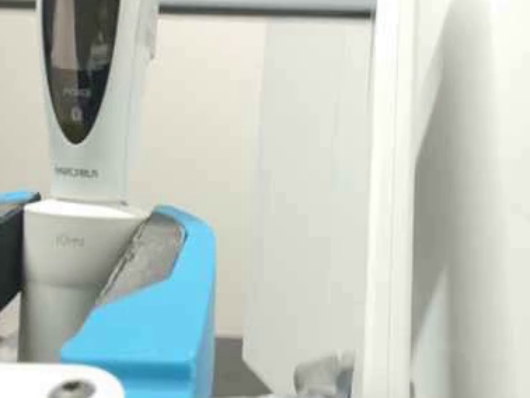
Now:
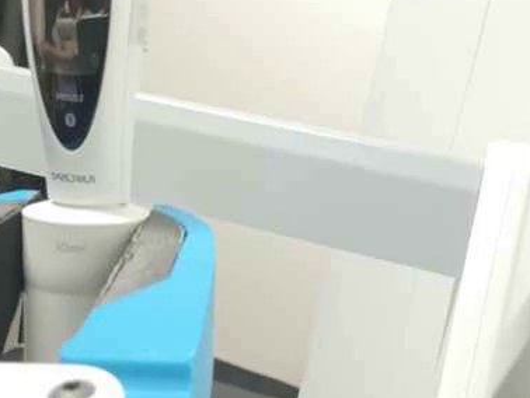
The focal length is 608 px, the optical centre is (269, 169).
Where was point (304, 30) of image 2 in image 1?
hidden
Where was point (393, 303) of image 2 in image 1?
[321, 143]
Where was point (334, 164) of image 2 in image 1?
out of view
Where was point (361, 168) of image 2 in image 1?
out of view
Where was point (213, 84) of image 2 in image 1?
hidden
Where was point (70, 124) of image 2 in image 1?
moved
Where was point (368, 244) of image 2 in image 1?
out of view
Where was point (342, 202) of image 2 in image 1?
out of view
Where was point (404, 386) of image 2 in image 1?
[343, 201]
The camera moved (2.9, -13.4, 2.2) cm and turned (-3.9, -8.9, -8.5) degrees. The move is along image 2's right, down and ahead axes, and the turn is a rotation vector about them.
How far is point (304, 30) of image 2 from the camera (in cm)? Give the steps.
In image 1: hidden, so can't triangulate
Depth ≈ 110.7 cm
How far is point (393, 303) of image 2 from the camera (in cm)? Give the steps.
In image 1: (321, 143)
Lens distortion: small
Without the rotation = (321, 143) rotated by (3.9, 8.9, 8.5) degrees = (425, 116)
Disparity in y = 116 - 303 = -187 px
Pixels from centre = 116 - 169 = -53 px
Depth = (focal length · move down - pixels from centre · move ahead) / disparity = (608 · (-13.4) - (-53) · 2.2) / (-187) = (-8147.2 - (-116.6)) / (-187) = -8030.6 / (-187) = 42.9 cm
